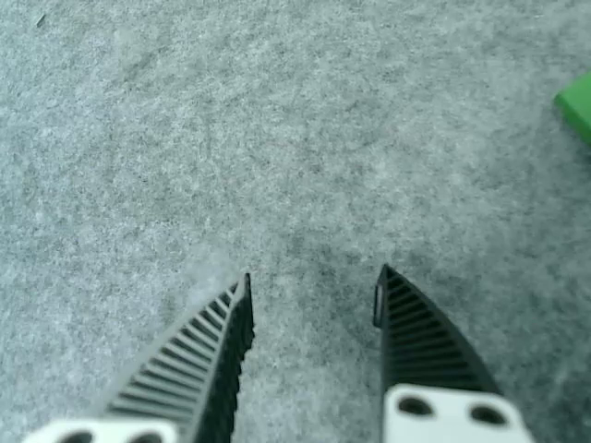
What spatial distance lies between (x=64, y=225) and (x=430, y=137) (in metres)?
0.161

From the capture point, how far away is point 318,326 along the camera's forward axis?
0.133 metres

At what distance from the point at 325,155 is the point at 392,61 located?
44 mm

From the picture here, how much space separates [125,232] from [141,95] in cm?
6.2

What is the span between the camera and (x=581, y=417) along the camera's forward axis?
11.7 centimetres

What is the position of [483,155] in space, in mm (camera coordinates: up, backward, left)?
(20, -139, -65)

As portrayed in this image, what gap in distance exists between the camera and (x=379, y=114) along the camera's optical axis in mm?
148

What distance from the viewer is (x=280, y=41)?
0.541ft

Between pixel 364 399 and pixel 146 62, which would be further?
pixel 146 62

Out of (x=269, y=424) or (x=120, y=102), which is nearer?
(x=269, y=424)

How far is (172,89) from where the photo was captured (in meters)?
0.183

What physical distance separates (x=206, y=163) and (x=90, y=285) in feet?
0.236

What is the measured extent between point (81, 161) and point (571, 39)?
0.671 ft

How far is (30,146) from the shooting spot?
21.0cm

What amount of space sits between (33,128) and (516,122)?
216 millimetres

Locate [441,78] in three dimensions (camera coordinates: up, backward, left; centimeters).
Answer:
(4.8, -14.9, -5.5)

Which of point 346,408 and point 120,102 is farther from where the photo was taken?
point 120,102

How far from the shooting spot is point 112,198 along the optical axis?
186 mm

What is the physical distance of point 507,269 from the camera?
128 mm

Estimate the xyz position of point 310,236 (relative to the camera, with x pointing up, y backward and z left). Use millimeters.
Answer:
(-7, -140, -8)

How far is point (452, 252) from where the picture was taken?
13.2cm
